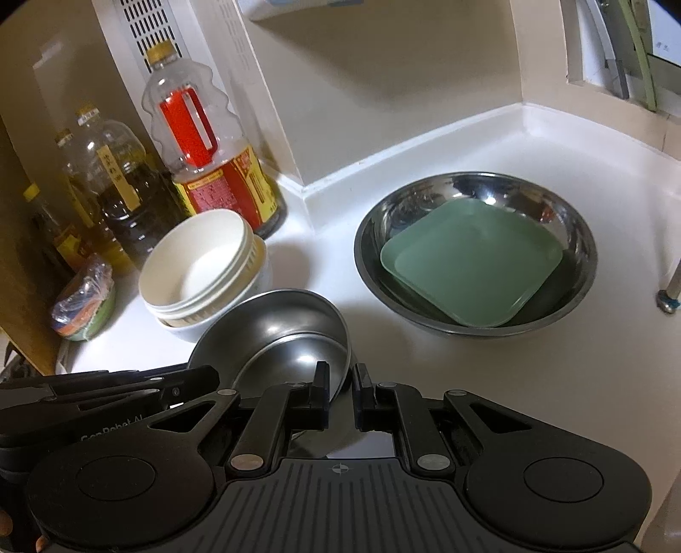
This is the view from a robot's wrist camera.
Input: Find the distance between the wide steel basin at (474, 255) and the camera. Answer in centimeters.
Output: Close to 28.1cm.
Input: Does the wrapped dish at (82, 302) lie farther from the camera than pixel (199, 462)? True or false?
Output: True.
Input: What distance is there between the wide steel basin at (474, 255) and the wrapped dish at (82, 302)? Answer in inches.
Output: My estimate is 19.5in.
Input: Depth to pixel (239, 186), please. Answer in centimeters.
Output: 35.6cm, roughly.
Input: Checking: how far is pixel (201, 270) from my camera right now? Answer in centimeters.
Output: Close to 32.2cm.
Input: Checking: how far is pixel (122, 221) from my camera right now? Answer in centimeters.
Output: I'd say 36.8cm.
